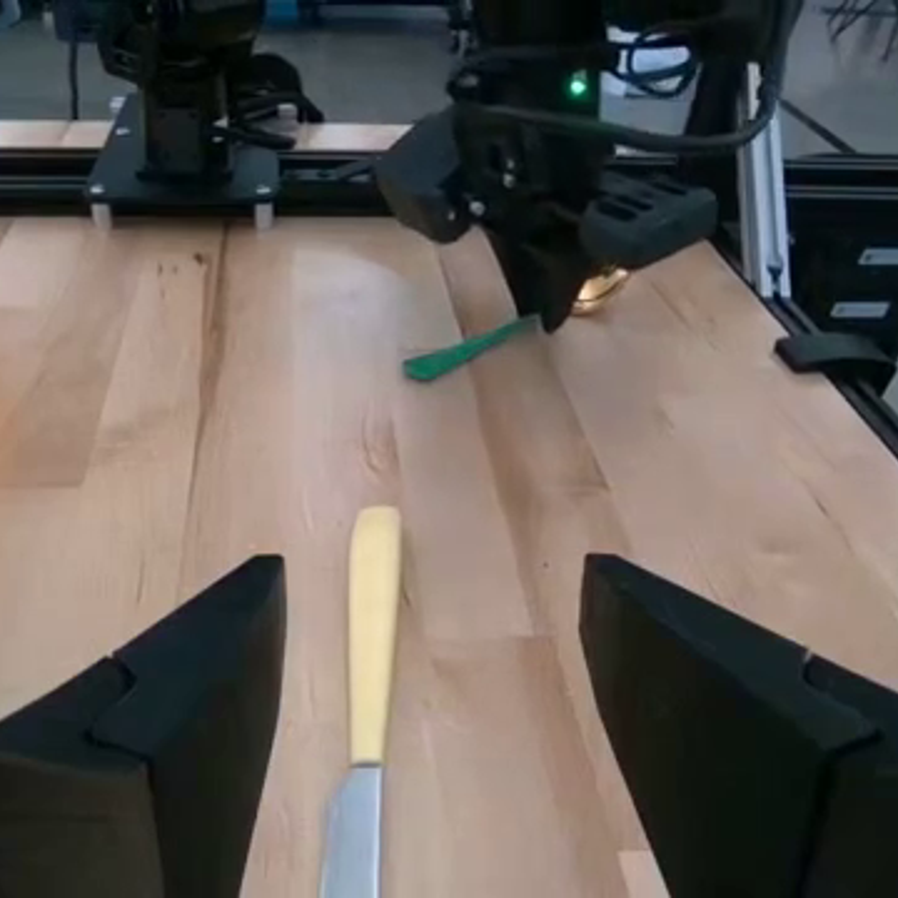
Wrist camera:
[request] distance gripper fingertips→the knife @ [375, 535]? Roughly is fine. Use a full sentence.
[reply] The distance from the fingertips to the knife @ [375, 535] is 21 centimeters.
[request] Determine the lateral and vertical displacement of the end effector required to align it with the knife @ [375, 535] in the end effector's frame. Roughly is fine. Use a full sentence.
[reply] The alignment correction needed for the knife @ [375, 535] in the gripper frame is 1 centimeter left and 8 centimeters down.
